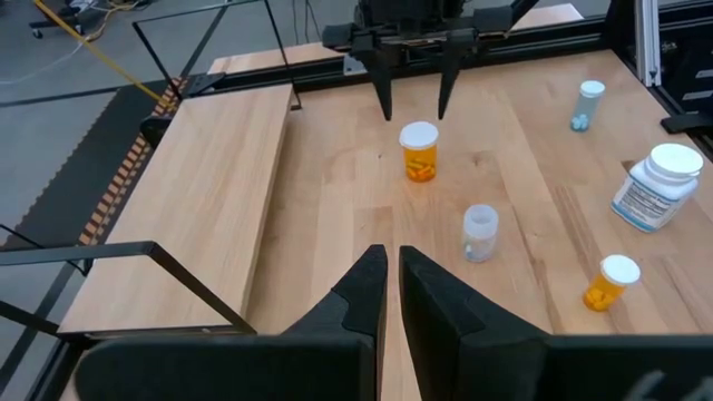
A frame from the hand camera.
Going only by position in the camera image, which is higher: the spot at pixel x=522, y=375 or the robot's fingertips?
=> The robot's fingertips are higher in the camera image.
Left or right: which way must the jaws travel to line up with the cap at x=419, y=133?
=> The cap at x=419, y=133? right.
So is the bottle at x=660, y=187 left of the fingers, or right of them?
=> Right!
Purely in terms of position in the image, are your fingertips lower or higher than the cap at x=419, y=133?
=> In the image, the fingertips appear lower than the cap at x=419, y=133.
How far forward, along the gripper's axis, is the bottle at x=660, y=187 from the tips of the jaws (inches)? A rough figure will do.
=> 9 inches ahead.
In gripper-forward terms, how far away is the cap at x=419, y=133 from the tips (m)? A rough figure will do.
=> That'd be 0.34 meters.
